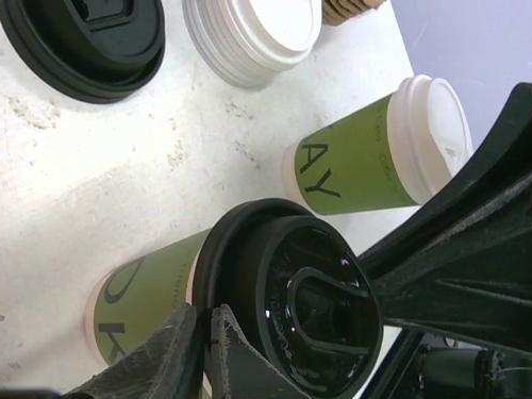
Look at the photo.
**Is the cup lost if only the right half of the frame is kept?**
no

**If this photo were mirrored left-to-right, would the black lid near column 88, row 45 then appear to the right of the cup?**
yes

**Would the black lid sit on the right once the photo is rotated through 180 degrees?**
yes

